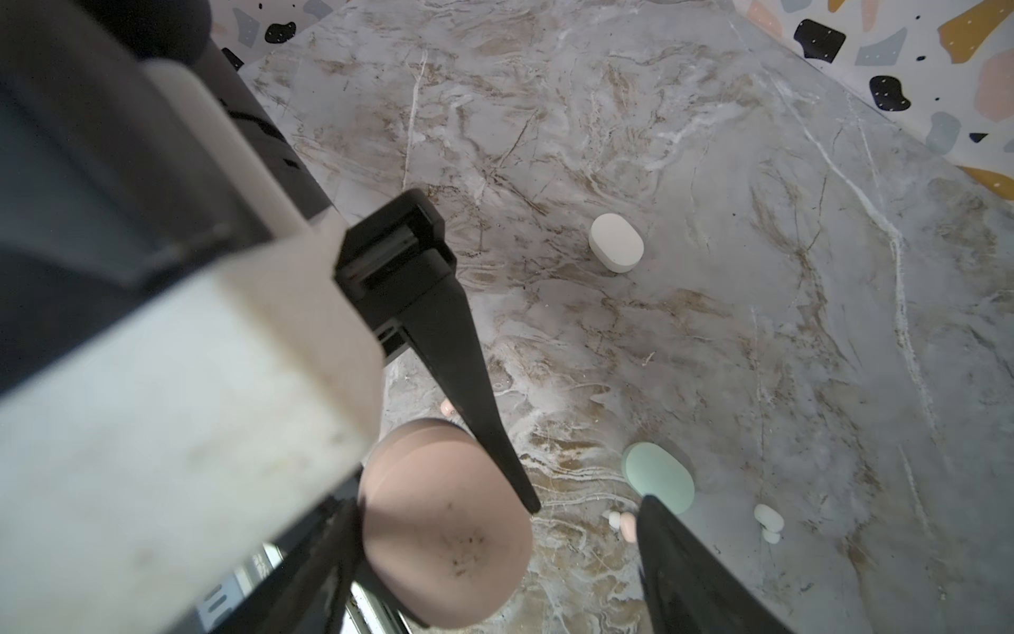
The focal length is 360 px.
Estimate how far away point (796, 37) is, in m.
0.457
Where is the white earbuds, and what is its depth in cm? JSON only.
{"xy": [769, 521], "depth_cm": 29.6}
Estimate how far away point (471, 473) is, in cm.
10.1
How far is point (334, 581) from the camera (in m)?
0.080
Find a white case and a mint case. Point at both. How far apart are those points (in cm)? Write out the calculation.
White case: at (615, 242), depth: about 35.9 cm
Mint case: at (658, 483), depth: about 29.6 cm
Offset in the image plane: about 20.1 cm
Depth offset = 35.9 - 29.6 = 6.3 cm
Total distance = sqrt(offset in the image plane^2 + depth offset^2) = sqrt(20.1^2 + 6.3^2) = 21.1 cm
